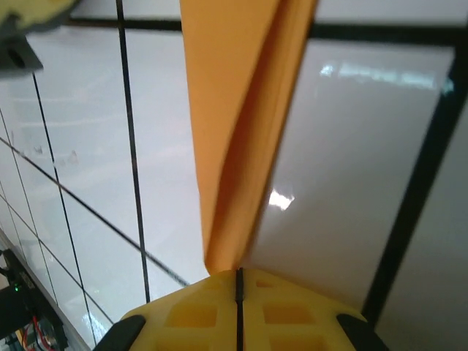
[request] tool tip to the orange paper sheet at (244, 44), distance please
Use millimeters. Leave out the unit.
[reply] 71
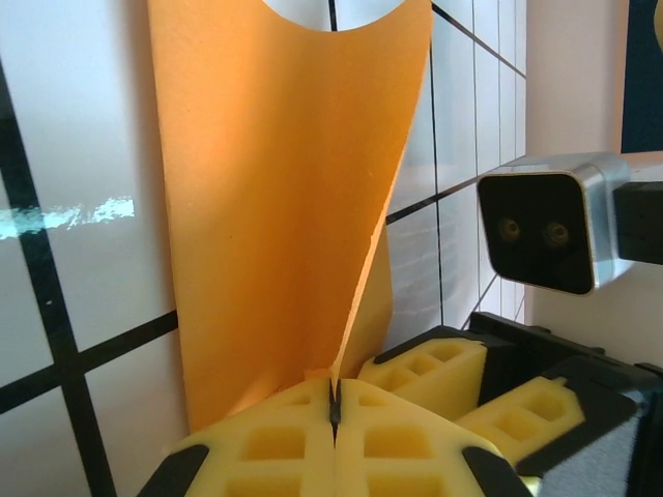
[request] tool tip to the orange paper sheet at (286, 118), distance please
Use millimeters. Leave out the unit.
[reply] 72
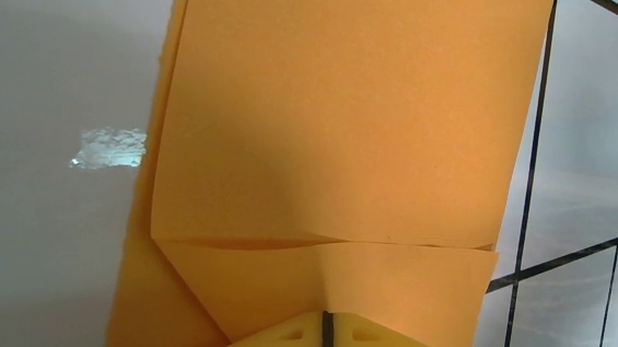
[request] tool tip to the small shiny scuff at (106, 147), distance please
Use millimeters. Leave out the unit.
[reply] 59
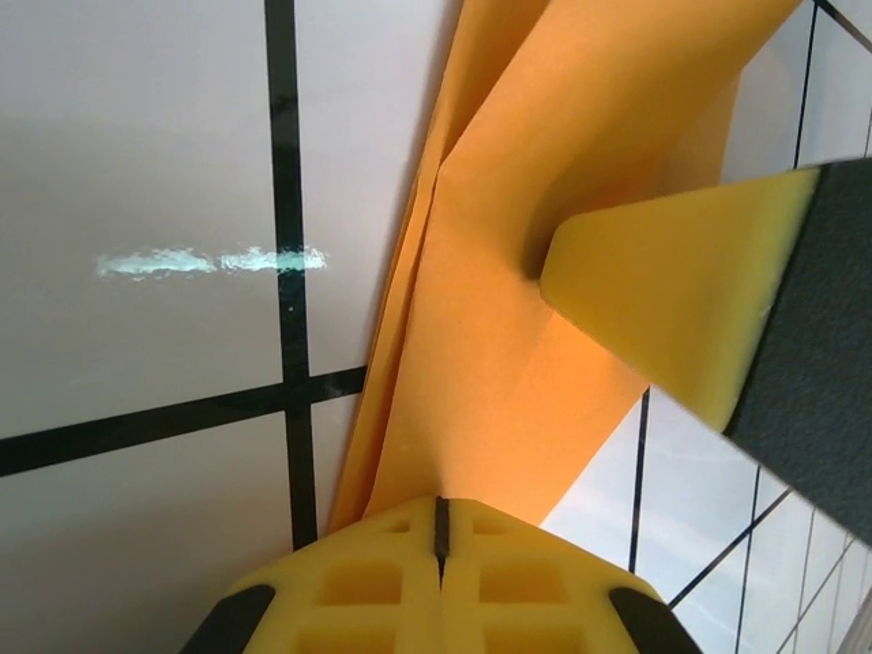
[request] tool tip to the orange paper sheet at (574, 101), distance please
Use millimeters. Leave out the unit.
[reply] 80
